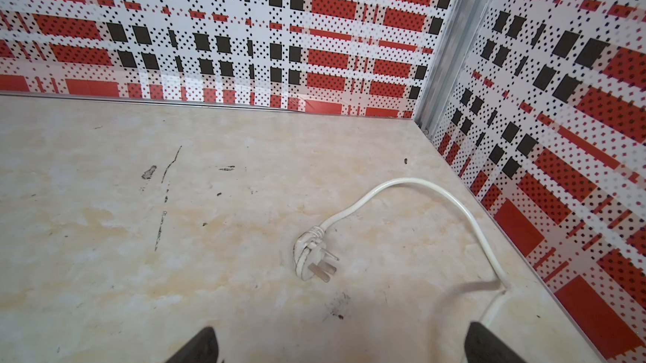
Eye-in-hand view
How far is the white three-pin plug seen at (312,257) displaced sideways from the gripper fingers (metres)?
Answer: 0.017 m to the left
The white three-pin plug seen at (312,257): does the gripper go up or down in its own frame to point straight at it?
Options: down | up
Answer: down
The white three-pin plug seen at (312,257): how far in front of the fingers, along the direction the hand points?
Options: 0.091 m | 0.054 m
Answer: 0.091 m
